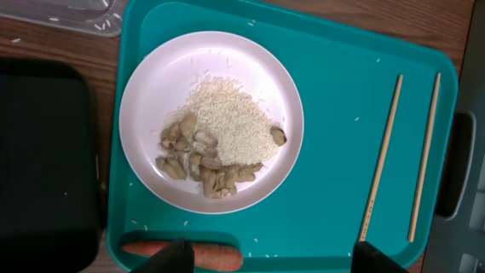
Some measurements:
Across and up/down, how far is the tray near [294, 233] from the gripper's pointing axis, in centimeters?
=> 2.7 cm right, 17.0 cm down
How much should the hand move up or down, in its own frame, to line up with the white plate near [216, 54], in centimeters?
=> 3.9 cm up
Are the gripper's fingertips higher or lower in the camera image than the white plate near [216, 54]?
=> lower
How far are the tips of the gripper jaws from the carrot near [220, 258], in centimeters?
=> roughly 23.1 cm
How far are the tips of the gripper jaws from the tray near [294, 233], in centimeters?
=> roughly 26.3 cm
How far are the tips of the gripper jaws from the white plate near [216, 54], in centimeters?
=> roughly 24.1 cm
